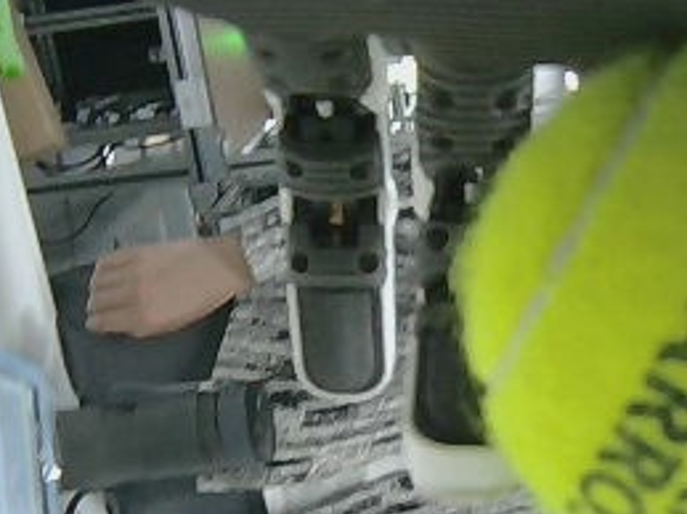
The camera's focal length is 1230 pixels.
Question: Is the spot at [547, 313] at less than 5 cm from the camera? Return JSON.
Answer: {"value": false}

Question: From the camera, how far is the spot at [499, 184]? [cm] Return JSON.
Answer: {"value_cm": 11.0}

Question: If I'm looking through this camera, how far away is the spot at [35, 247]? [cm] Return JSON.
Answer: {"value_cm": 110.9}

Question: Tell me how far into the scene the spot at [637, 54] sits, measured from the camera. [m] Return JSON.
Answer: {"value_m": 0.100}

